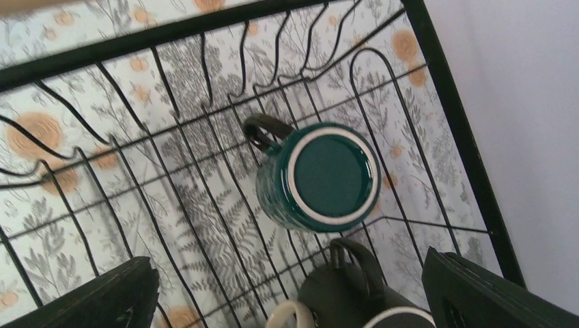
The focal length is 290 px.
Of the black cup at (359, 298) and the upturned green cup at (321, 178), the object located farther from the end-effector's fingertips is the black cup.
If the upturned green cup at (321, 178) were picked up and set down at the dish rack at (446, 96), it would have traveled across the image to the right.
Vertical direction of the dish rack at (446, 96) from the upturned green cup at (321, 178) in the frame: up
